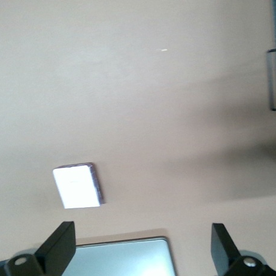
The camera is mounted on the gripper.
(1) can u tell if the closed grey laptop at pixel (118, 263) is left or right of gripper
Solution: Left, no doubt.
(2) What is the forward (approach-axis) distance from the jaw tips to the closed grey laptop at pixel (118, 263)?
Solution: Estimated 29.2cm.
